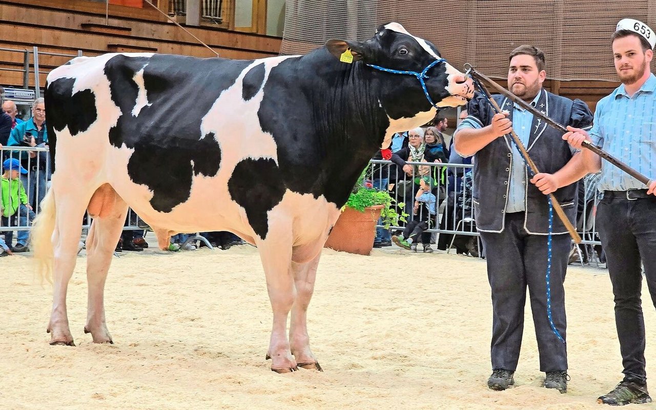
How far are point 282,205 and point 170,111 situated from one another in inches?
37.7

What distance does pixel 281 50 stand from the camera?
44.9ft

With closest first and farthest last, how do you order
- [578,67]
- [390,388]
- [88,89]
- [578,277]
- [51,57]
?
[390,388] → [88,89] → [578,277] → [578,67] → [51,57]

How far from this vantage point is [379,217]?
36.1 ft

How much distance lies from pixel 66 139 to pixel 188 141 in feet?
3.18

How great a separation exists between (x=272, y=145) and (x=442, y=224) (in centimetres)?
684

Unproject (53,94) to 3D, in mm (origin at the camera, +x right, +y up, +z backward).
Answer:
(-1768, 712, -5234)

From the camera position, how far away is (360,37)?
46.1ft

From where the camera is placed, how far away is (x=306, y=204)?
446 centimetres

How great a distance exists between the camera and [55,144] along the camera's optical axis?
17.3 ft

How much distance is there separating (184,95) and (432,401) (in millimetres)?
2280

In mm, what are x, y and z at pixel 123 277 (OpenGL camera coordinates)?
(-1963, -692, -7809)

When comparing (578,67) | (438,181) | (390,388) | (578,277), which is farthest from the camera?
(578,67)

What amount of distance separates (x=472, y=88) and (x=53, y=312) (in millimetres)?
2931

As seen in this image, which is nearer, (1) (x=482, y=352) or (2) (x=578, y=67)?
(1) (x=482, y=352)

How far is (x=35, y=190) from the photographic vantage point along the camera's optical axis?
9.55 m

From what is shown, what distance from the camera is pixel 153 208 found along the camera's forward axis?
4.89m

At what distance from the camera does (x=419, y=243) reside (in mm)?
11750

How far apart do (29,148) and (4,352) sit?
487 centimetres

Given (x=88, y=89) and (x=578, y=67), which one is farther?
(x=578, y=67)

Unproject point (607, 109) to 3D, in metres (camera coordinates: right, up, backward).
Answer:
(1.44, 0.49, -4.18)

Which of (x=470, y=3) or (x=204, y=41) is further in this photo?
(x=204, y=41)

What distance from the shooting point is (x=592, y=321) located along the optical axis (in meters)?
6.38
